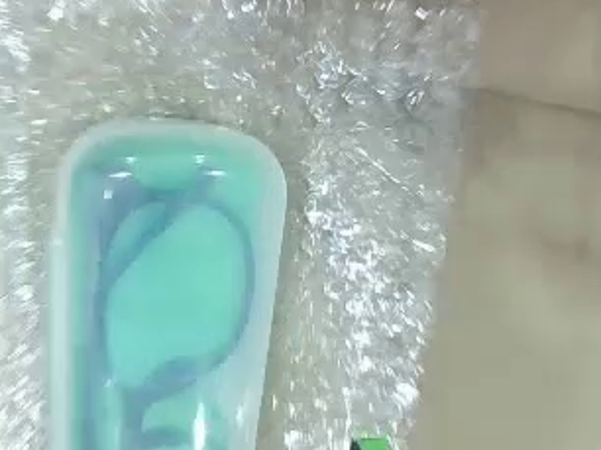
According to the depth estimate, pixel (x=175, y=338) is 0.19 m from the camera.
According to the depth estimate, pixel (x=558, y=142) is 0.17 m from the camera.
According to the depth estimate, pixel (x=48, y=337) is 0.20 m from the camera.
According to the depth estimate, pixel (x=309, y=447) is 0.23 m from the camera.
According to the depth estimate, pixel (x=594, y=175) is 0.17 m from the camera.
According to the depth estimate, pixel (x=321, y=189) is 0.21 m from the camera.
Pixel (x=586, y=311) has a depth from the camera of 0.17 m.
